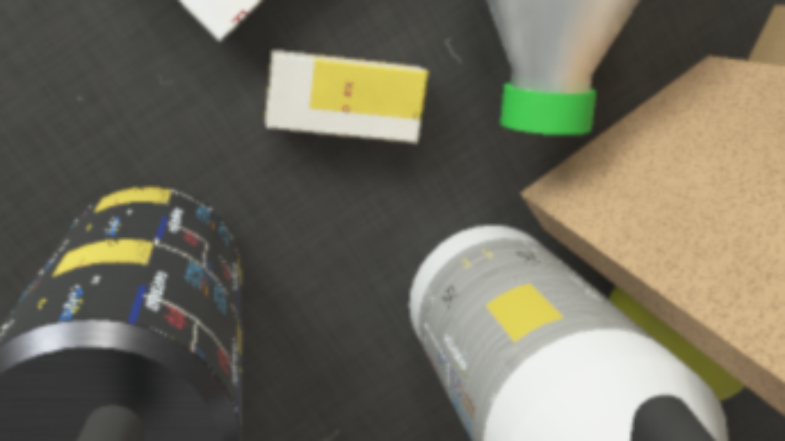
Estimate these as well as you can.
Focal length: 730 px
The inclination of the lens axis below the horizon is 69 degrees.
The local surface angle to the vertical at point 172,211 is 0 degrees.
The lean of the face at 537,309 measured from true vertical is 0 degrees.
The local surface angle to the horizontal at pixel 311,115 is 0 degrees.
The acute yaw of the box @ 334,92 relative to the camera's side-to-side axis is 8 degrees.
